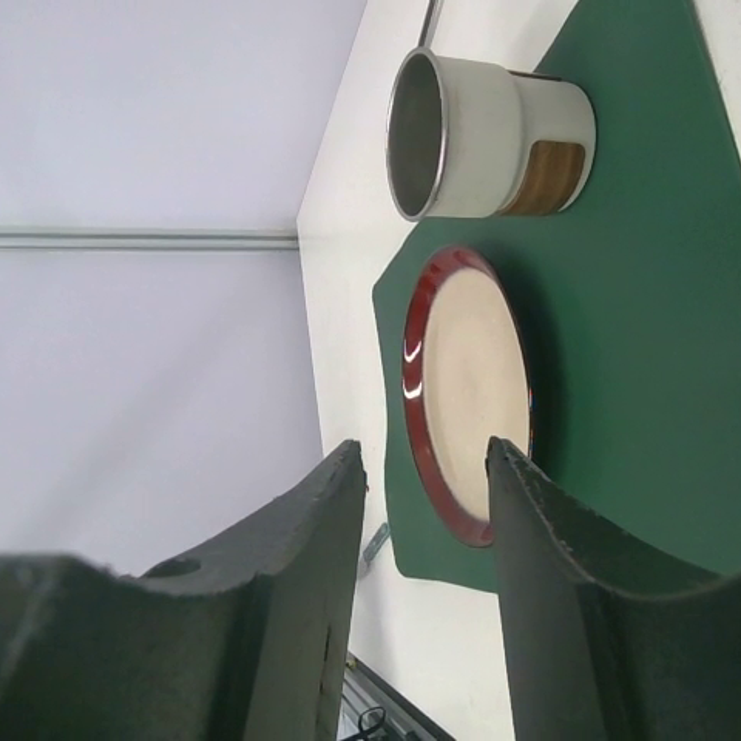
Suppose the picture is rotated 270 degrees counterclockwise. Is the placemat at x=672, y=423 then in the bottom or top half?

Bottom

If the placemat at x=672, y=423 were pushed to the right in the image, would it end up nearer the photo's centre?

No

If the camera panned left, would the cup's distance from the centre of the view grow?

Yes

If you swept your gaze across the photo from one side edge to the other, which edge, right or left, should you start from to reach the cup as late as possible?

Left

